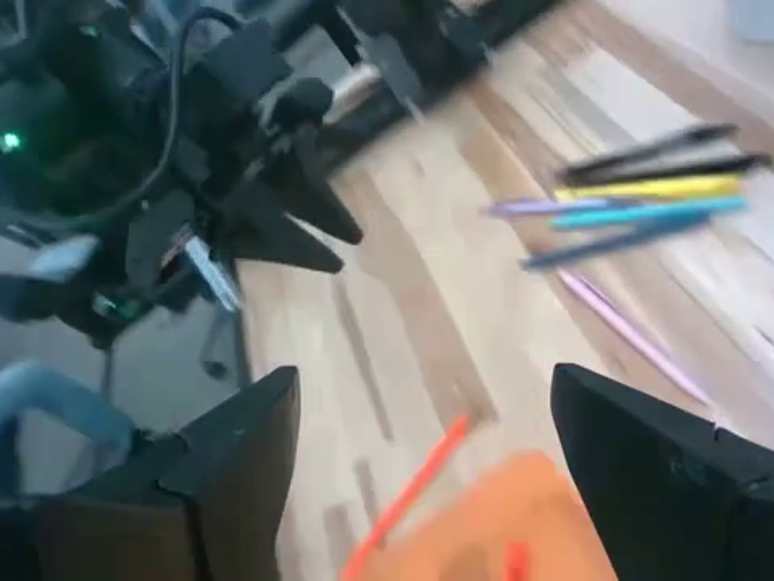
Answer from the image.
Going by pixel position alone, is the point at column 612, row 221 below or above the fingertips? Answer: In the picture, the point at column 612, row 221 is above the fingertips.
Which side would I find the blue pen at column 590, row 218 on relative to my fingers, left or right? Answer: Right for the blue pen at column 590, row 218.
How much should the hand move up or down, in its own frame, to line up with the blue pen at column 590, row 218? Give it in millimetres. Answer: It's 40 mm down.
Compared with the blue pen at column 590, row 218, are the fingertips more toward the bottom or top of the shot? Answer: The fingertips are closer to the bottom edge than the blue pen at column 590, row 218.
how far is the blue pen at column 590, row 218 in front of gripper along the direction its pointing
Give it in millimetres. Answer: About 339 mm.
